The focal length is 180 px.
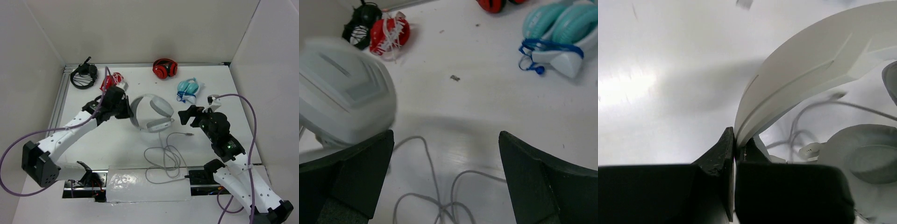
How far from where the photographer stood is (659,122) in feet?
0.93

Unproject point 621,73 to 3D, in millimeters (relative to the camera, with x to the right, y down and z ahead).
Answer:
(-176, -56, 252)

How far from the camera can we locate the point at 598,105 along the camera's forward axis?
0.25 meters

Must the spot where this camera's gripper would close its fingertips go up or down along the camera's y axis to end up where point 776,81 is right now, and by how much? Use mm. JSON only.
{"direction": "up", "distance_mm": 33}

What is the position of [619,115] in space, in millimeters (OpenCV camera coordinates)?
(-184, 3, 261)

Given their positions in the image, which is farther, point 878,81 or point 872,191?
point 878,81

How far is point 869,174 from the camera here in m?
0.16

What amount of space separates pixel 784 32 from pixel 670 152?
0.29 meters

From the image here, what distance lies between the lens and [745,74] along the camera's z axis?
32.2cm

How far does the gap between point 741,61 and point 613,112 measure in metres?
0.21

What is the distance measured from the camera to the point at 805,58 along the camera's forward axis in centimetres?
8.6

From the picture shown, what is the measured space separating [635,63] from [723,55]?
0.423 ft

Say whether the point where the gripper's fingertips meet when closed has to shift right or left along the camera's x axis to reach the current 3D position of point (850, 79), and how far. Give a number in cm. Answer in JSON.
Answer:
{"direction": "right", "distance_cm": 4.8}

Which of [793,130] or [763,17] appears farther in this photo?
[793,130]

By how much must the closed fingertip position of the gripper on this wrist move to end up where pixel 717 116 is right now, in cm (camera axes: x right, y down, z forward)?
(-4.6, -1.1, 16.8)

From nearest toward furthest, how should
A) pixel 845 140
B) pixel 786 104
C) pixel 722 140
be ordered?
pixel 786 104 < pixel 722 140 < pixel 845 140

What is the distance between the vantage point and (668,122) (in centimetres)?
28.9

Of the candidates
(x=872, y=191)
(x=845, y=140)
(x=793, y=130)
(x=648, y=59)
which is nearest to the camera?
(x=872, y=191)

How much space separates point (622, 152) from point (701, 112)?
0.424 feet

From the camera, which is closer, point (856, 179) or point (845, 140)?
point (856, 179)

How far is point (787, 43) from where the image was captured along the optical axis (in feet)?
0.34

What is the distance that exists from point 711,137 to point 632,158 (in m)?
0.12

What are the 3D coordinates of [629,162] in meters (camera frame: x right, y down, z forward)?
(-0.181, 0.074, 0.277)

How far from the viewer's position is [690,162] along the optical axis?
314mm

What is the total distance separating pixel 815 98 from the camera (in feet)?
1.29

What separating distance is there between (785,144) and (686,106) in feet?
0.70

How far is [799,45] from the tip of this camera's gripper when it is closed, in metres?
0.08
